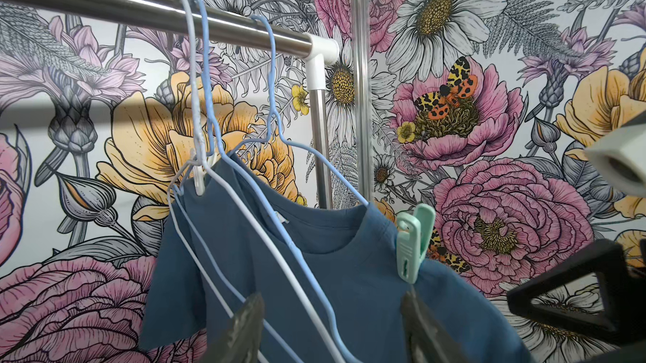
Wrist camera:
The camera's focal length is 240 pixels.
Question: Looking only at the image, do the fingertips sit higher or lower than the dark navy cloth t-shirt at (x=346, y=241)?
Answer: lower

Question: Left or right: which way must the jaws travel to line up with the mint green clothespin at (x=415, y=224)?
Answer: right

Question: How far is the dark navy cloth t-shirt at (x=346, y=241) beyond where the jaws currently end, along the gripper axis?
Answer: 9.7 centimetres

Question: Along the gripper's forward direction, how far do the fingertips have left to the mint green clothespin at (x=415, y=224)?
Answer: 4.2 centimetres

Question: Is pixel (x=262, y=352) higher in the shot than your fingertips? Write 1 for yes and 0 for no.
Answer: 0

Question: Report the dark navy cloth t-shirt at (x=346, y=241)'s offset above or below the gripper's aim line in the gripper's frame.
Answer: down by 5.6 centimetres

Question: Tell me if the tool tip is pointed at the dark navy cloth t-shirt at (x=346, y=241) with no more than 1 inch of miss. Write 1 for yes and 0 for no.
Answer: 0

